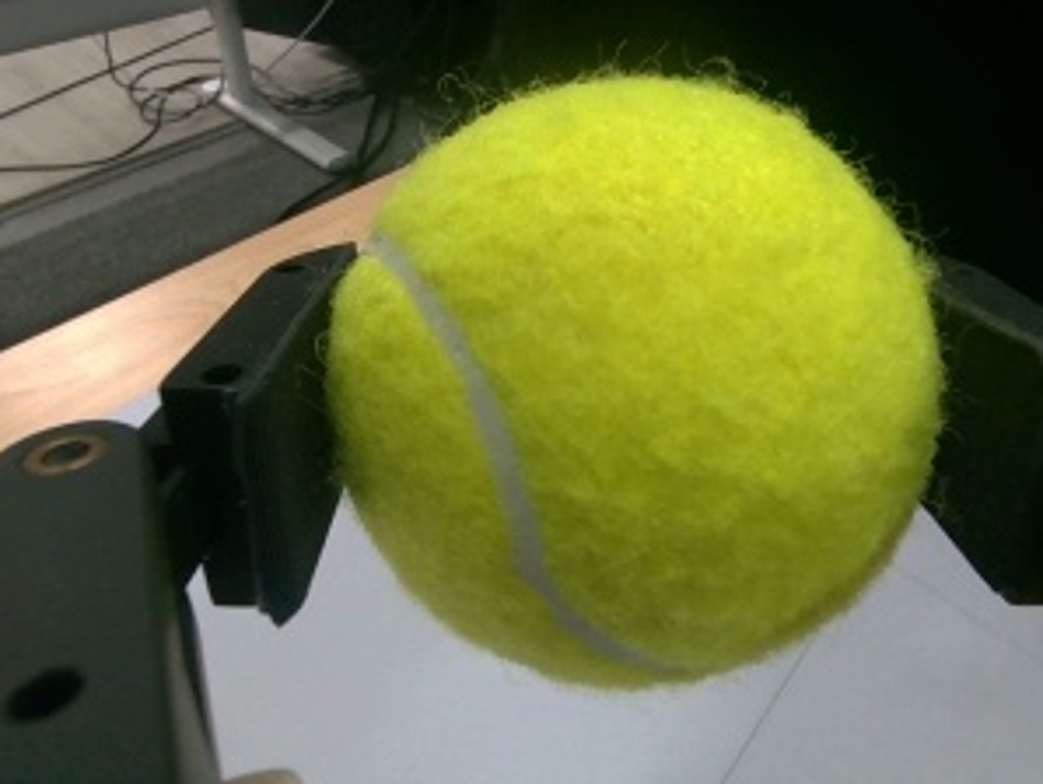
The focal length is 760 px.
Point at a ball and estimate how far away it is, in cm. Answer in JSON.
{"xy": [635, 376], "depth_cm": 7.0}
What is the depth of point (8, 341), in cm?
124.9
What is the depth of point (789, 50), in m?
1.110
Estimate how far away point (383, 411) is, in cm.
8.2
